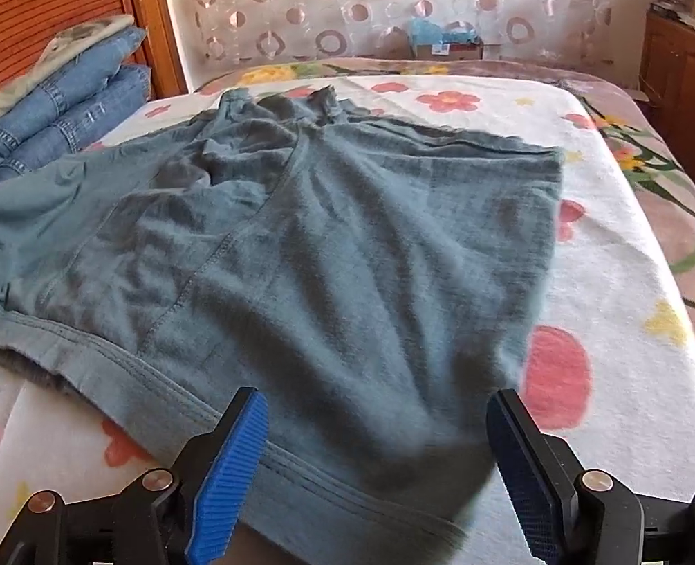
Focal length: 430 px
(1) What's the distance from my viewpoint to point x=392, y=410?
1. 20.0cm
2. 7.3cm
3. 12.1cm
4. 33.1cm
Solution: 3
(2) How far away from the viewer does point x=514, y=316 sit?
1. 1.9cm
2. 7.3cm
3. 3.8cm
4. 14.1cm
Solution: 4
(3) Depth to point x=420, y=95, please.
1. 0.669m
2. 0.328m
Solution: 2
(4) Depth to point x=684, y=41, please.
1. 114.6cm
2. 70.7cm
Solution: 1
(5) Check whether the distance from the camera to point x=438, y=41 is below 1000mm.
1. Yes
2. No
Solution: 2
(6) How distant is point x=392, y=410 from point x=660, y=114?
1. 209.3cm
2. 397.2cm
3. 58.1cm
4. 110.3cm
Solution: 1
